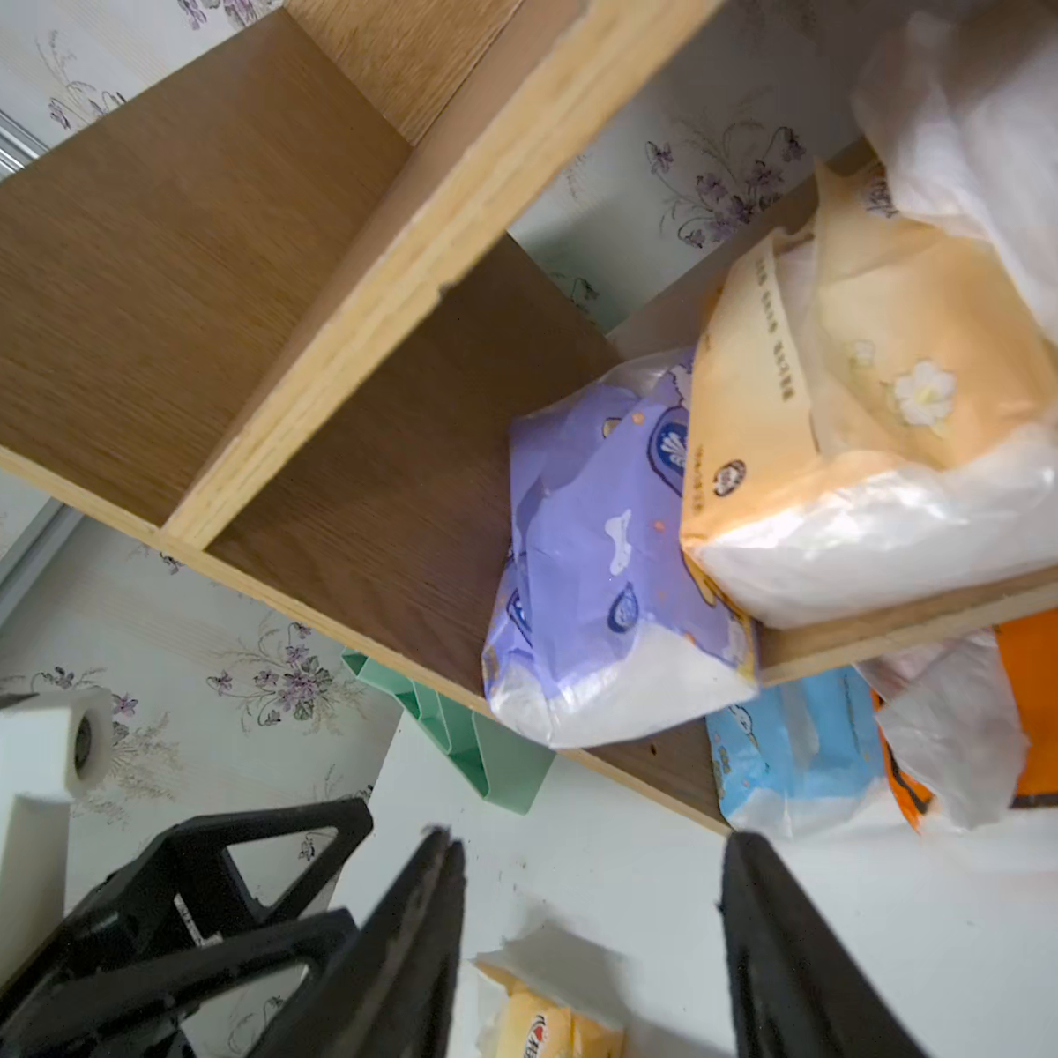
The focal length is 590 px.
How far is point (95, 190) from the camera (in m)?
0.185
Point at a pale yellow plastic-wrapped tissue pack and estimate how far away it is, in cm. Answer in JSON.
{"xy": [896, 472], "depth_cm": 13.5}
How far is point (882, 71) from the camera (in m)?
0.160
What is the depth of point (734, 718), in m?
0.309
